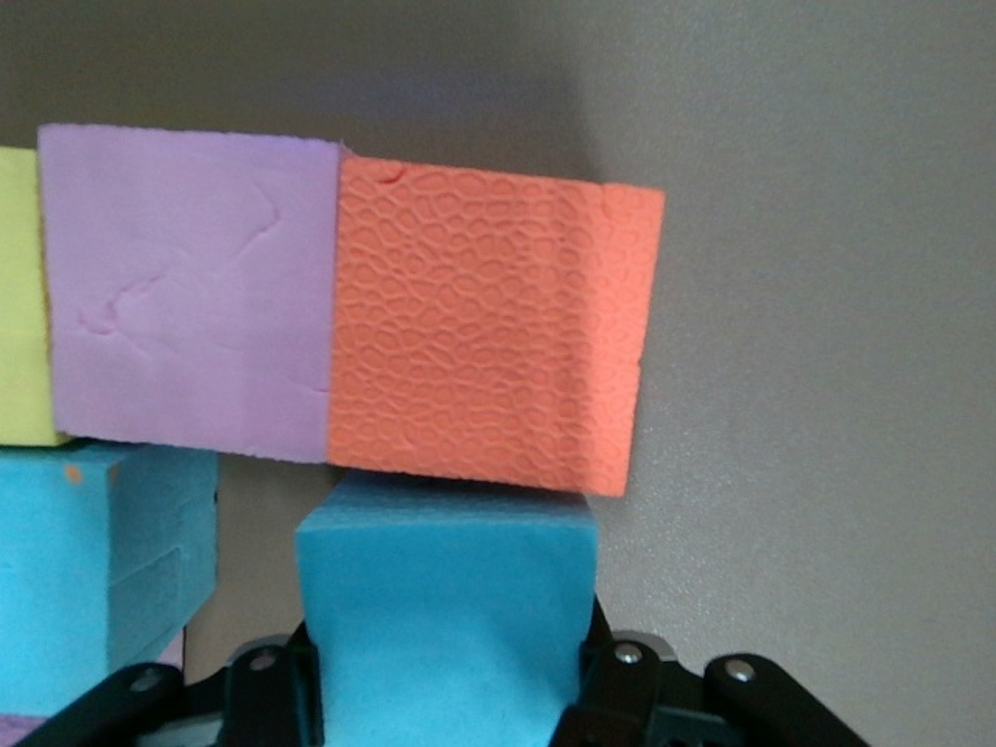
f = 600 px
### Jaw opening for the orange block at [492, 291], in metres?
My estimate is 0.058 metres.

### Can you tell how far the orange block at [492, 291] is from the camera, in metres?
It's 0.111 metres away.

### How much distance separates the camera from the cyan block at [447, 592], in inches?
Somewhere near 4.6 inches.

